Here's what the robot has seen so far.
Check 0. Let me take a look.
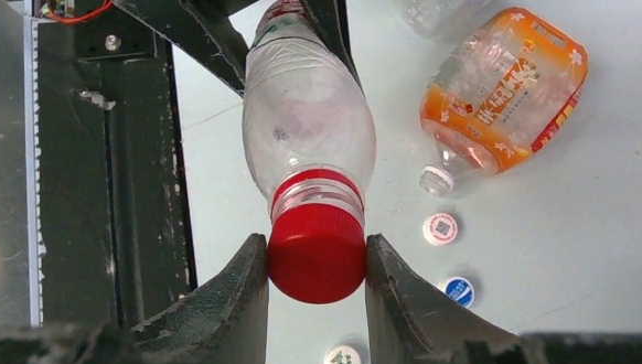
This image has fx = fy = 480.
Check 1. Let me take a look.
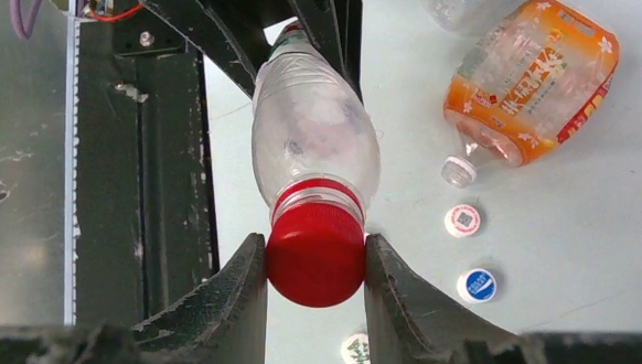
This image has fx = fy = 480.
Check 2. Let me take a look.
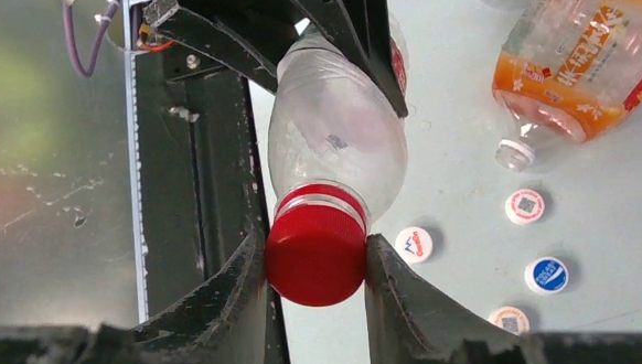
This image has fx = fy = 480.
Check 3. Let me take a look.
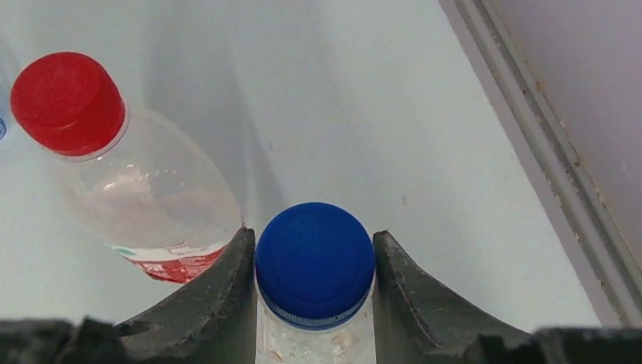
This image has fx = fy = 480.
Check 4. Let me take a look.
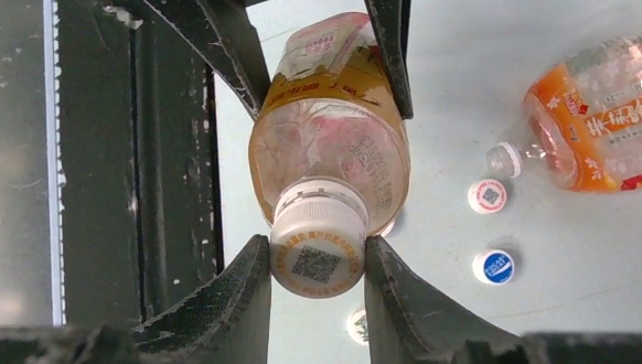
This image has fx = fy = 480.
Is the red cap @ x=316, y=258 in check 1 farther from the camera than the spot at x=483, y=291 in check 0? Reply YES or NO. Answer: NO.
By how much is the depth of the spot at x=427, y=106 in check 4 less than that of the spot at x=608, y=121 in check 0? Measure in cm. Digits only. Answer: 8.6
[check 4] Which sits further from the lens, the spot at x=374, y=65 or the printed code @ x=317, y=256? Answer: spot at x=374, y=65
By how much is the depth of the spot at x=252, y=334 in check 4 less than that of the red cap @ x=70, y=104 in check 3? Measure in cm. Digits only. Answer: 6.0
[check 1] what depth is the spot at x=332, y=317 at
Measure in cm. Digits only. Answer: 40.9
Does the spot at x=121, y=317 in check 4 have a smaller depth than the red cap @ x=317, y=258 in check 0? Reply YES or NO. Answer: NO.
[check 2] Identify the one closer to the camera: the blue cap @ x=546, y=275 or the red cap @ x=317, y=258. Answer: red cap
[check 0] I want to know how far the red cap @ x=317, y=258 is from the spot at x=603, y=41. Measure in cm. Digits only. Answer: 52.8
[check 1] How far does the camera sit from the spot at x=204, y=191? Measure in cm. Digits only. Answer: 43.8
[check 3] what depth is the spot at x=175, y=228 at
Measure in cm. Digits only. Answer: 22.6
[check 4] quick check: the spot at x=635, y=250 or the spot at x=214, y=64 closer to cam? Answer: spot at x=214, y=64
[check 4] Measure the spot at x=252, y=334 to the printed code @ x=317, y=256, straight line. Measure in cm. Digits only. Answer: 5.6
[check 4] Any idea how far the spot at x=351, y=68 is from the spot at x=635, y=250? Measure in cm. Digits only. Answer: 35.3
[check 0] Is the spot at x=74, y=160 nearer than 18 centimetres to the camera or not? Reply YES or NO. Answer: NO.
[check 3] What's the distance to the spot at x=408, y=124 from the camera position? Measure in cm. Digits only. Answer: 40.4
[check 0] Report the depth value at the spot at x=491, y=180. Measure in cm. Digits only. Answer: 46.1
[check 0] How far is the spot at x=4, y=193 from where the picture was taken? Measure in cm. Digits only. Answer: 40.6
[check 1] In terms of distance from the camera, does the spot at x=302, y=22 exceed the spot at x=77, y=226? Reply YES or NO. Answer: NO.
